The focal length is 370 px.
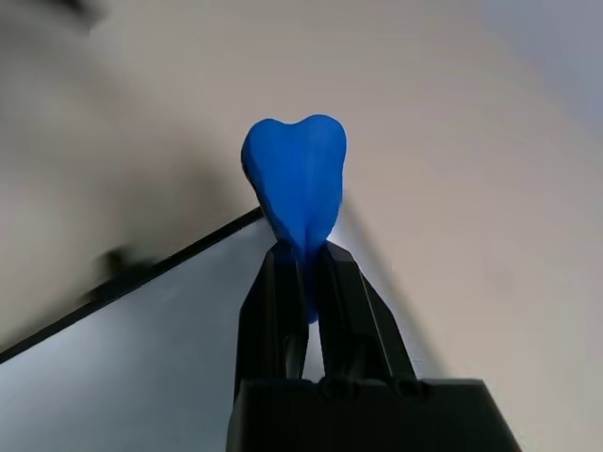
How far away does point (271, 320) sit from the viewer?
9.0 cm

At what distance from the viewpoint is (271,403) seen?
66 mm

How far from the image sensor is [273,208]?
0.131 metres

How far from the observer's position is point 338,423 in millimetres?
64

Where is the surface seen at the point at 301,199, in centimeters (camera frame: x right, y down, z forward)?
(0.2, -0.9, 13.4)

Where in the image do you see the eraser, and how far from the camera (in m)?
(295, 184), 0.134 m

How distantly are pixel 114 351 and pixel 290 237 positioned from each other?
12.6 cm

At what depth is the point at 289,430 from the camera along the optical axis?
0.201ft

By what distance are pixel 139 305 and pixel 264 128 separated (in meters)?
0.123

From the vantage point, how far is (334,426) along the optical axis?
0.063m

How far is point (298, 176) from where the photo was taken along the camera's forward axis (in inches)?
5.28

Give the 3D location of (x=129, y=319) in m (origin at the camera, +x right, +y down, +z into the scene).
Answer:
(-0.088, 0.050, 0.195)

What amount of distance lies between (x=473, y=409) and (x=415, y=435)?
0.044ft

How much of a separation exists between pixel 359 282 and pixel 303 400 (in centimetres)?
4.8

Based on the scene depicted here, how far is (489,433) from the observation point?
65mm
